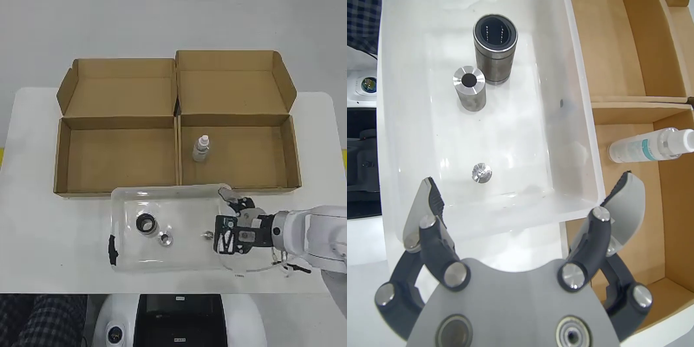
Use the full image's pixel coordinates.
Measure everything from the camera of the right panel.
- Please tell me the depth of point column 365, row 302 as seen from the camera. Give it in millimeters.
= 463
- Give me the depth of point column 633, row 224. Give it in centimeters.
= 8.1
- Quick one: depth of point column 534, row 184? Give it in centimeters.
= 24.6
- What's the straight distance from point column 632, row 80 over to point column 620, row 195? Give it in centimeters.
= 30.6
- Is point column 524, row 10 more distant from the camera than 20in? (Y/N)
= N
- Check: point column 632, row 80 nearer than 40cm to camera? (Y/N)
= Y
